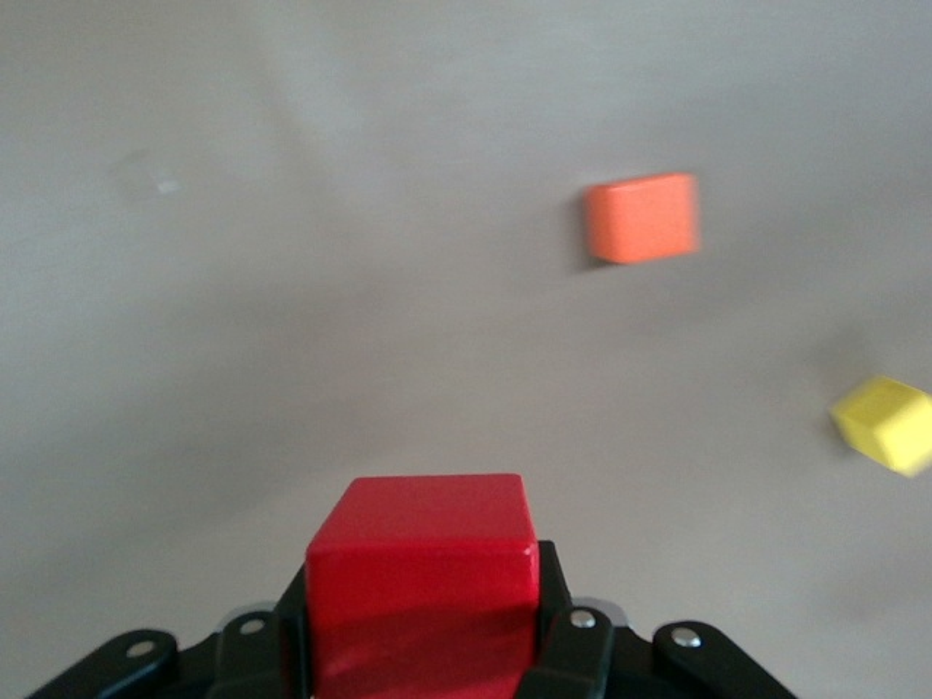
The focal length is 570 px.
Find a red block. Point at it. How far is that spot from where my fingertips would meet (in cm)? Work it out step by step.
Where the fingertips would meet: pixel (435, 569), depth ≈ 16.4 cm
Red block: pixel (423, 567), depth ≈ 12.0 cm
Ahead = object depth - fingertip depth = 12.0 - 16.4 = -4.4 cm
Right of the fingertips ≈ 0.0 cm
Down from the fingertips ≈ -1.7 cm
Distance = sqrt(ahead^2 + right^2 + down^2) = sqrt((-4.4)^2 + 0.0^2 + (-1.7)^2) = 4.7 cm
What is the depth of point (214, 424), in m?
0.394
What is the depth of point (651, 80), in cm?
37.2
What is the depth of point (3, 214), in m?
0.338
